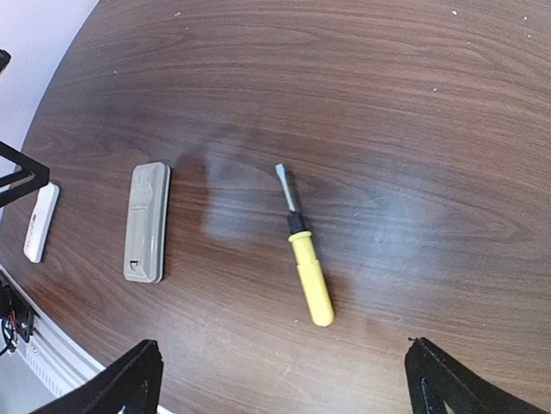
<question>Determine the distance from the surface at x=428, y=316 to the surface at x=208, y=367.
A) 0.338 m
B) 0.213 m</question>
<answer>B</answer>
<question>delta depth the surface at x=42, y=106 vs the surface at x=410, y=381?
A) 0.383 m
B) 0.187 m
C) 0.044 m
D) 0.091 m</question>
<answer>A</answer>
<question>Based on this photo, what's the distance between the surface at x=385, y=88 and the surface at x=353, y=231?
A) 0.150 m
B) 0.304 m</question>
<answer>A</answer>
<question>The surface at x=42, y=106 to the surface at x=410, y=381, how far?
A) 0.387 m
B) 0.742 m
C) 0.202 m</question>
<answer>B</answer>
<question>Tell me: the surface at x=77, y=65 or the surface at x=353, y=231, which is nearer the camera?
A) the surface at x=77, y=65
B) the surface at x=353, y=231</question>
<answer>B</answer>
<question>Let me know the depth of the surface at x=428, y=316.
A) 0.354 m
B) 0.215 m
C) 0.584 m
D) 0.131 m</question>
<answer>B</answer>
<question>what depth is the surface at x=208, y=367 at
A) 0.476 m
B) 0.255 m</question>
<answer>B</answer>
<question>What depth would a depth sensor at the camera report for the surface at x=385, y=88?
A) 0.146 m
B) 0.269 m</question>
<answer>B</answer>
